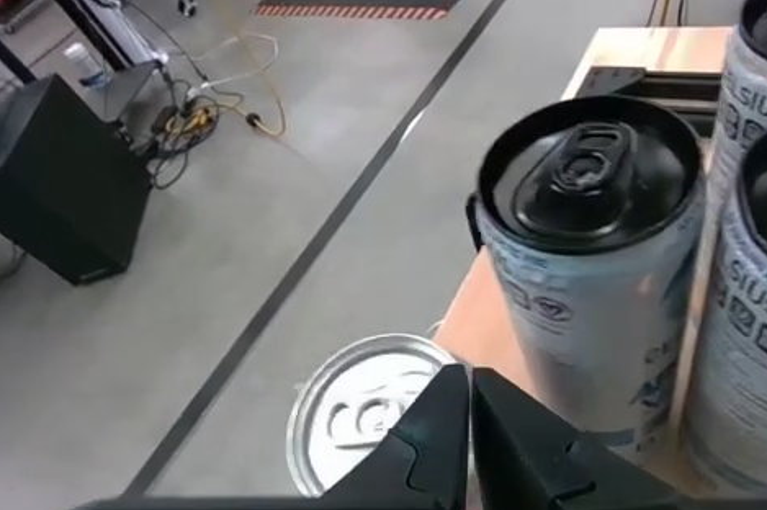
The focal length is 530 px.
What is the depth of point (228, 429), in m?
1.52
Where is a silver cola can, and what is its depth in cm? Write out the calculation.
Pixel: (587, 182)
Edges: (489, 254), (689, 287)
Size in pixels = √((689 - 489)² + (287 - 254)²) = 203 px
Actual size ≈ 5.2 cm
Depth = focal length × actual size / size in pixels = 530 × 5.2 / 203 = 13.6 cm
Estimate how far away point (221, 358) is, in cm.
167.8
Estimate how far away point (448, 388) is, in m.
0.09
